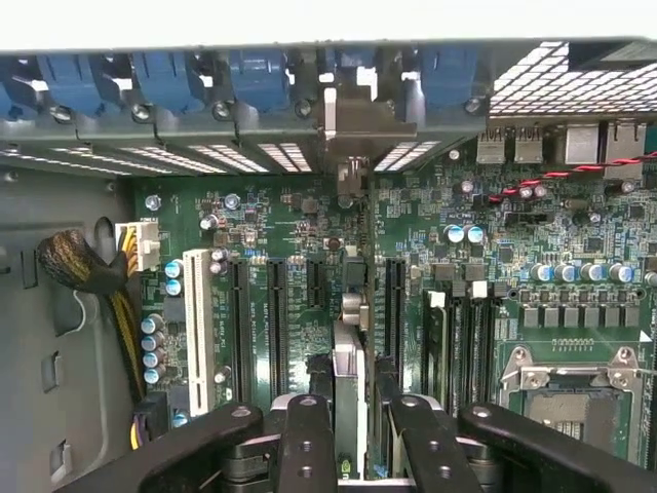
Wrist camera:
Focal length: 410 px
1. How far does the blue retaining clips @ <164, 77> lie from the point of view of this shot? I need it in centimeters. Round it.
8 cm.
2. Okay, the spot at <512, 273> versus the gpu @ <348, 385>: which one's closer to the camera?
The gpu @ <348, 385>.
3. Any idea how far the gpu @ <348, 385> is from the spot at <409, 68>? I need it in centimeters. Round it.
9 cm.
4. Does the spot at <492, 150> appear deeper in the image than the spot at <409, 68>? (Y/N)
Y.
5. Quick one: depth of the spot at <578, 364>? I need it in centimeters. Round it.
21 cm.
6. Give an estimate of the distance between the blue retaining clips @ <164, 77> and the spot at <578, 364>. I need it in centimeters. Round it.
23 cm.
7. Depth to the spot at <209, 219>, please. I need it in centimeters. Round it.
20 cm.
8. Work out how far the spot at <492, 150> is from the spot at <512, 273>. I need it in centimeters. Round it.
7 cm.
